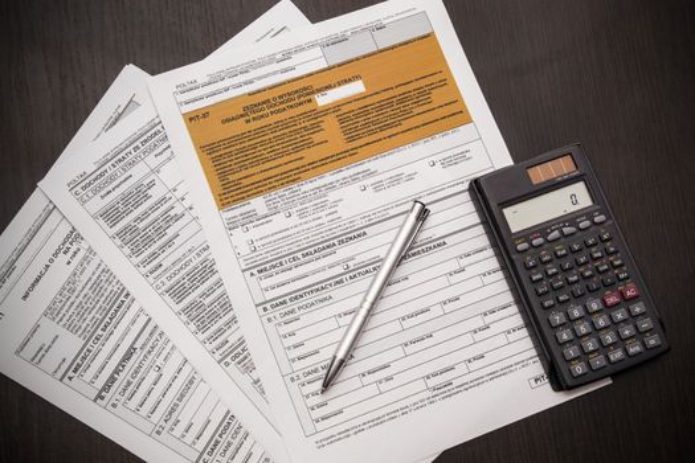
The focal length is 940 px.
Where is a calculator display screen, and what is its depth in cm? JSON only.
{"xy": [547, 207], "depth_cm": 62.5}
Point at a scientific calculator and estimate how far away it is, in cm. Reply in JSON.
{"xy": [571, 266], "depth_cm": 61.6}
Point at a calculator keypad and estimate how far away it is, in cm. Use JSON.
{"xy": [589, 299], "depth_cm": 61.2}
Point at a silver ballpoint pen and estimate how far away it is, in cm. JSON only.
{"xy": [376, 290], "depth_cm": 61.9}
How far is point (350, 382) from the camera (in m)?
0.617
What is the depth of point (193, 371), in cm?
62.9
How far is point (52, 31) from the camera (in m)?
0.658
